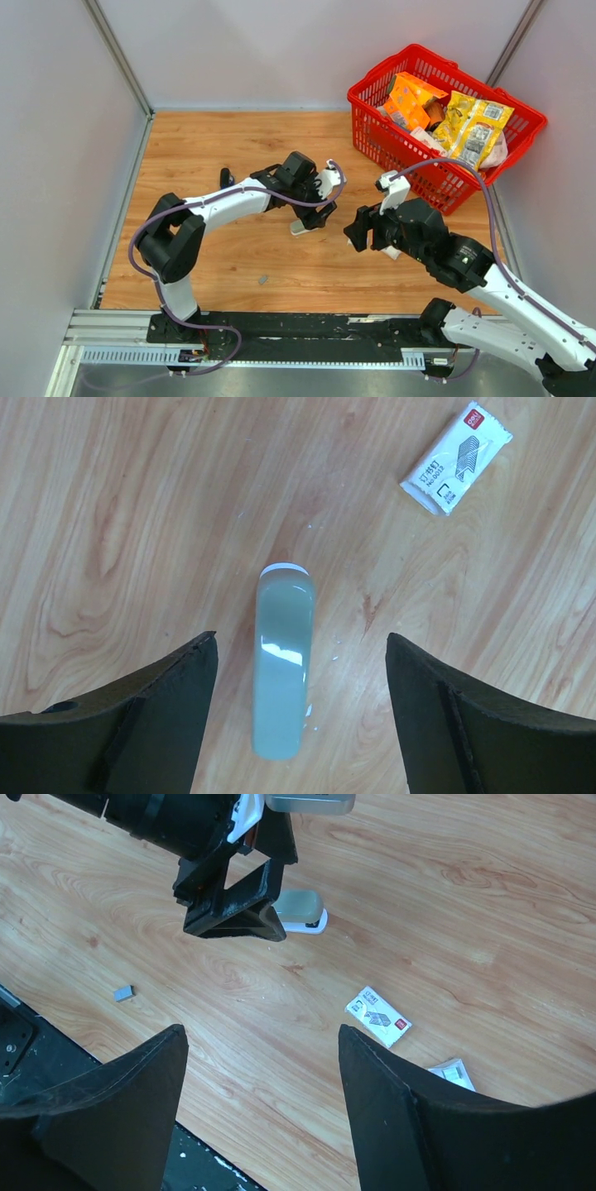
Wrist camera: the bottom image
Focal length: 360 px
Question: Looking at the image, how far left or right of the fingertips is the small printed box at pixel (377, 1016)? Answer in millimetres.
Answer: Looks like 112 mm right.

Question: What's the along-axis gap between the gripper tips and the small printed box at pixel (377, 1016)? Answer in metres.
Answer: Something like 0.109 m.

